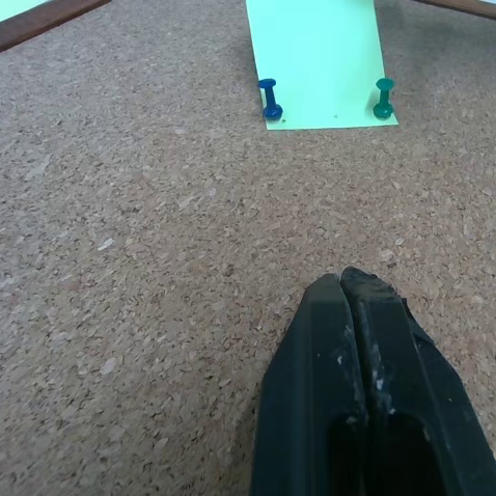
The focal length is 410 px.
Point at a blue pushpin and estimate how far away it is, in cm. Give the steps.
Position in the image: (271, 99)
Endpoints: (268, 79), (273, 120)
Apparent size = √((273 - 268)² + (120 - 79)²) = 41 px
True size ≈ 1.5 cm
Distance = focal length · true size / apparent size = 410 · 1.5 / 41 = 15.0 cm
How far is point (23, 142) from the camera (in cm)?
13.7
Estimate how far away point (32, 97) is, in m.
0.154
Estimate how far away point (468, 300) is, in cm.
11.1
